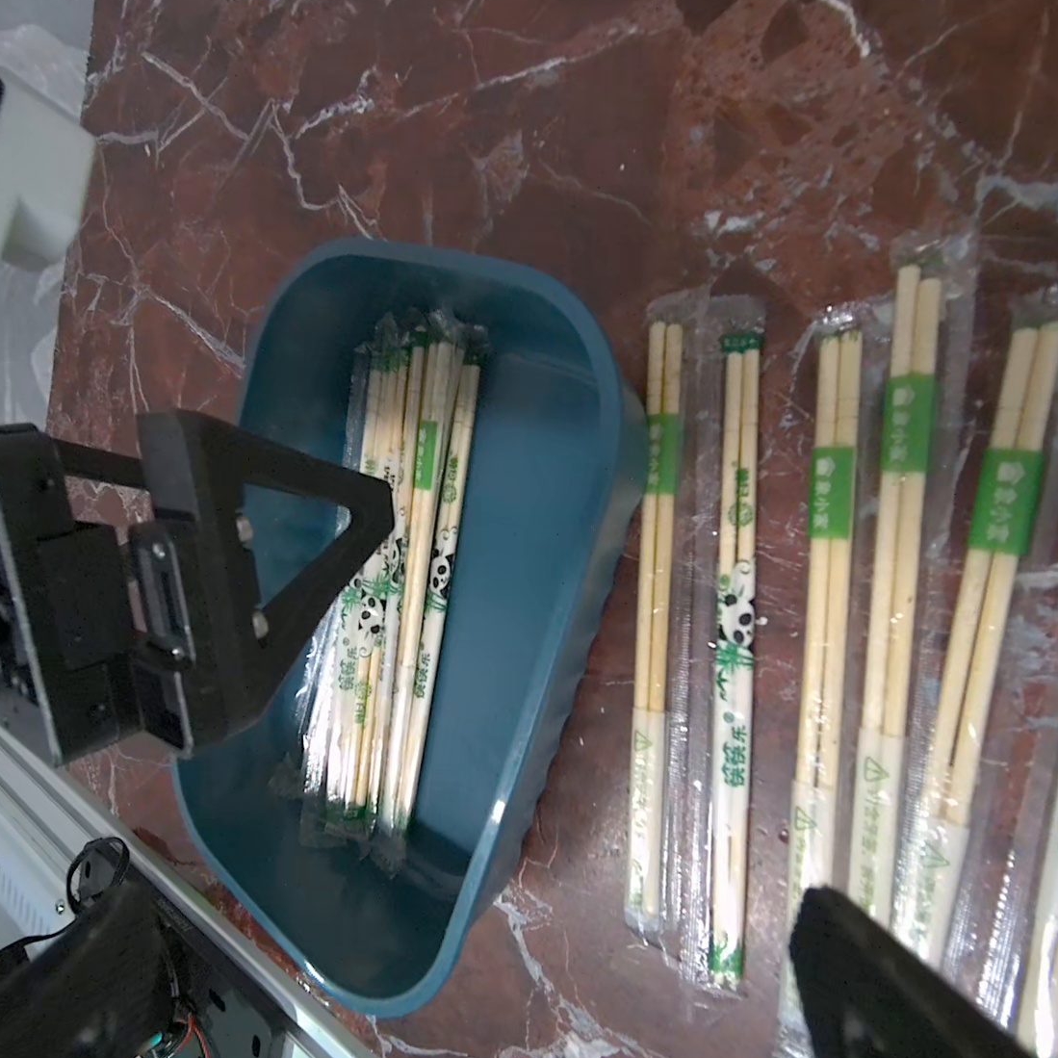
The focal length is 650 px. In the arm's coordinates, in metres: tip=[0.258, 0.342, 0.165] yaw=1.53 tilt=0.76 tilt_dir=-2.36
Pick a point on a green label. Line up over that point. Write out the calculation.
Green label: at (1012, 465)
Spot straight below the gripper: (727, 718)
Error right in the image ≈ 0.074 m
Error up in the image ≈ 0.074 m
Image right, in the arm's axes = (cos(yaw), sin(yaw)) = (cos(1.53), sin(1.53)) = (0.041, 0.999)
Image up, in the arm's axes = (-sin(yaw), cos(yaw)) = (-0.999, 0.041)
Move = error right × image right + error up × image up = 0.074 × (0.041, 0.999) + 0.074 × (-0.999, 0.041) = (-0.071, 0.077) m
New position = tip + move = (0.258, 0.342) + (-0.071, 0.077) = (0.187, 0.419) m
Length of the move = √((-0.071)² + 0.077²) = 0.105 m
Already lined up (within 0.02 m)? 0.105 ≥ 0.02, so no
